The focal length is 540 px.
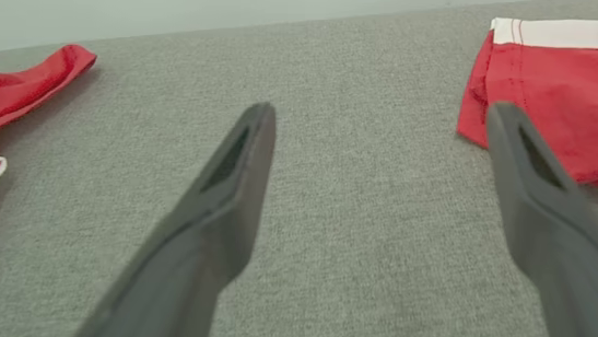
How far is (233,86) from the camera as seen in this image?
1.026 ft

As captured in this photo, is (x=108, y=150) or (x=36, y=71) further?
(x=36, y=71)

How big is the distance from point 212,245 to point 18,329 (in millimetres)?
164

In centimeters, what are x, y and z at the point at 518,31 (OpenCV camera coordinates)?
(13.1, -8.1, 30.0)

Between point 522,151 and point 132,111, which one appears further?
point 132,111

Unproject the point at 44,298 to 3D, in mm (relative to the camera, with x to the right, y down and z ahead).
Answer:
(-93, 46, 220)

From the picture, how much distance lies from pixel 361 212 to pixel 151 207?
0.297ft

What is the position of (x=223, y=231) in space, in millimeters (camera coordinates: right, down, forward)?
(-11, 9, 82)

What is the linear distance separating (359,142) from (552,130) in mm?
89

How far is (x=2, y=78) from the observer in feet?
1.050

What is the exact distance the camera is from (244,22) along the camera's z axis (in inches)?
21.26

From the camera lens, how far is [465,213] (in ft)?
0.712

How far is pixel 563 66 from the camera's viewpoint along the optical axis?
10.20 inches

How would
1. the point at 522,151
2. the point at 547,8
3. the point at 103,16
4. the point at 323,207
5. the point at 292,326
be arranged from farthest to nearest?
the point at 103,16, the point at 547,8, the point at 323,207, the point at 292,326, the point at 522,151

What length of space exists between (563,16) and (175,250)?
35.2cm

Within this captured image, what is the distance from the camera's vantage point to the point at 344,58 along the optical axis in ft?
1.066

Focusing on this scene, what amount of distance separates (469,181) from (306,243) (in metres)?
0.074

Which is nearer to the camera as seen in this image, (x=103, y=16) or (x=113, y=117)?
(x=113, y=117)

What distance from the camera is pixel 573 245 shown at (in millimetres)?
71

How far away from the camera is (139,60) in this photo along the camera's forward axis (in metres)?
0.361

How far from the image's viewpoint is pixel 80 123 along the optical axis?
0.306 meters

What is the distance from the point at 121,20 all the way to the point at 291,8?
16.7cm

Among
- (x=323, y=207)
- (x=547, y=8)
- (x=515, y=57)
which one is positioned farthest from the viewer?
(x=547, y=8)
